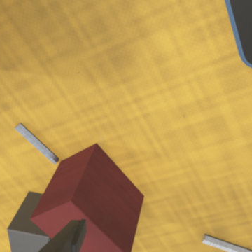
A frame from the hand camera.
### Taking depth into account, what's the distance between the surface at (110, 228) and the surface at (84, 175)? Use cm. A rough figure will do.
3 cm.

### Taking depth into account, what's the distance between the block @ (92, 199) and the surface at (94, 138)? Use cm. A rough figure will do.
4 cm.

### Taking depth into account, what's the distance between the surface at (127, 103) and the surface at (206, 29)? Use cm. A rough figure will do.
6 cm.

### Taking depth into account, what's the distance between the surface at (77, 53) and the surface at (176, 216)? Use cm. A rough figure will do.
12 cm.

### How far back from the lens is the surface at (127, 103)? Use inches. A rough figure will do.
8 in.

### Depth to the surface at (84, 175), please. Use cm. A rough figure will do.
20 cm.

